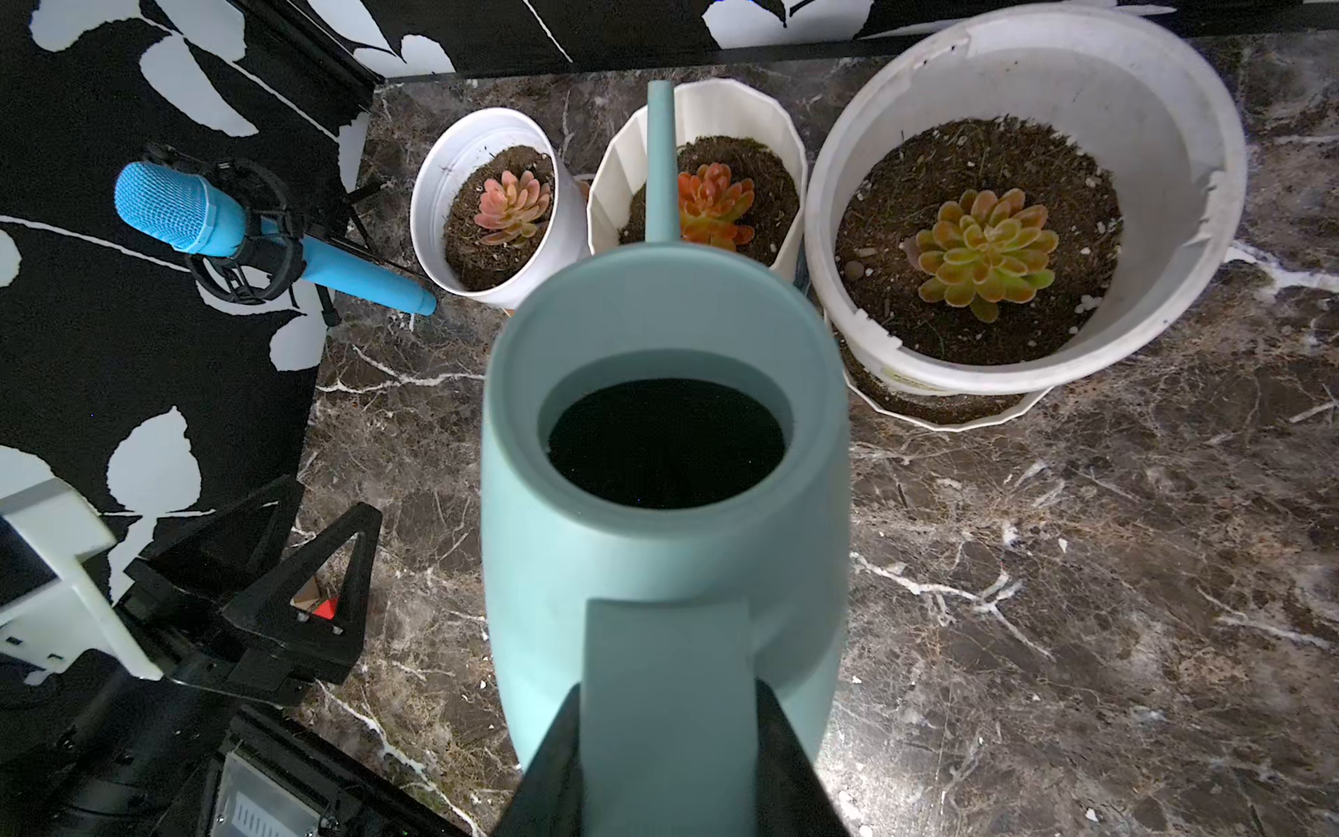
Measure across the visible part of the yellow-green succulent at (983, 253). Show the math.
True size ≈ 5.7 cm
Opposite edges: (954, 201), (1010, 301)
Apparent size = √((1010 - 954)² + (301 - 201)²) = 115 px
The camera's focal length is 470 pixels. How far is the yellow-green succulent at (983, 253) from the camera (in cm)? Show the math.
Depth = focal length · true size / apparent size = 470 · 5.7 / 115 = 23.3 cm
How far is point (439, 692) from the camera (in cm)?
47.6
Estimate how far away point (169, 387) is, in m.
0.485
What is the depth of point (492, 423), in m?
0.089
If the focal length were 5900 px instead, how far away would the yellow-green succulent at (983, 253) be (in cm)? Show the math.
Depth = focal length · true size / apparent size = 5900 · 5.7 / 115 = 292.4 cm
